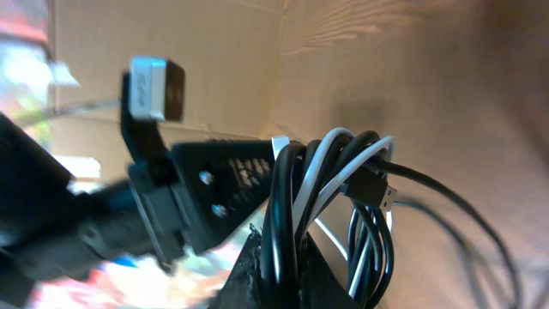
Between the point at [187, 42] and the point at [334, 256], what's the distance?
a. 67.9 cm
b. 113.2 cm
a
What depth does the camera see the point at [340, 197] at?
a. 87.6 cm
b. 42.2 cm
b
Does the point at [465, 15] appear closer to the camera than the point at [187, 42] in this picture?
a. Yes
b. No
a
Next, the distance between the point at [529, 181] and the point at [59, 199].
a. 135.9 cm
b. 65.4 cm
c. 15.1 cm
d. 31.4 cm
d
